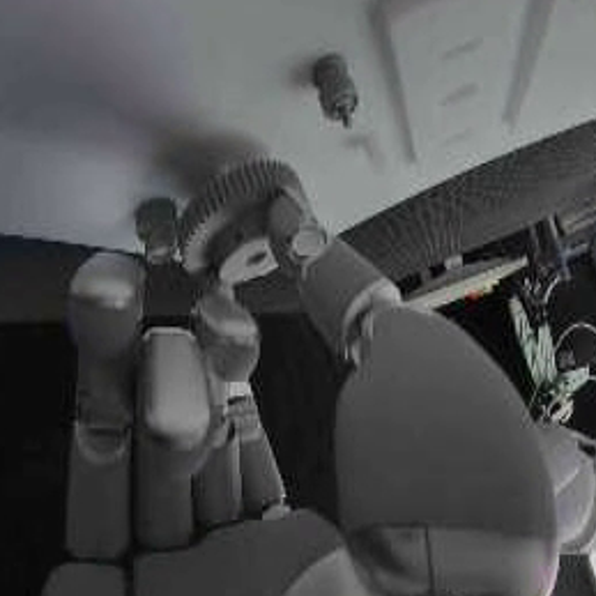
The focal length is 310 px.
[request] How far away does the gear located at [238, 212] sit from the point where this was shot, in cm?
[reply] 12.1cm
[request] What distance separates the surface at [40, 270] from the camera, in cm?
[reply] 15.0cm
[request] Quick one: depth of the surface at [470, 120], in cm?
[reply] 14.9cm
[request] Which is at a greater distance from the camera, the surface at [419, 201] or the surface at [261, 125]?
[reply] the surface at [419, 201]
